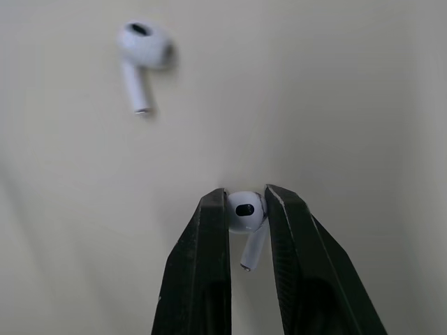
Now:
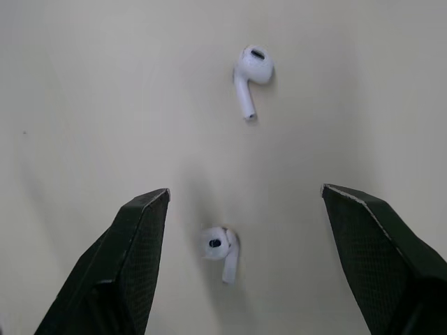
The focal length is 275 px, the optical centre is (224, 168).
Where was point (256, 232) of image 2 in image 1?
hidden
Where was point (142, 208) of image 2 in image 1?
on the gripper
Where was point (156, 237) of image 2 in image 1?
on the gripper
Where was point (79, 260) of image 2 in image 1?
on the gripper
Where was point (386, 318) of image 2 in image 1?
on the gripper
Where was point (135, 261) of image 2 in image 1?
on the gripper
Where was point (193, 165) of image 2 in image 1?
[114, 166]
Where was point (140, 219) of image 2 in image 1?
on the gripper
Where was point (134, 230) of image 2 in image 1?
on the gripper
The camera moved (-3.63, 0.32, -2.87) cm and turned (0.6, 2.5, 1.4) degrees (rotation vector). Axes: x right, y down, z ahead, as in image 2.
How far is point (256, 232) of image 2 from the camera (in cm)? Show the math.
In image 1: hidden, so can't triangulate
Depth by eye ≈ 14.6 cm
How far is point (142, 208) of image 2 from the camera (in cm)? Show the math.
In image 1: it moves with the camera, so can't triangulate
Depth by eye ≈ 7.7 cm
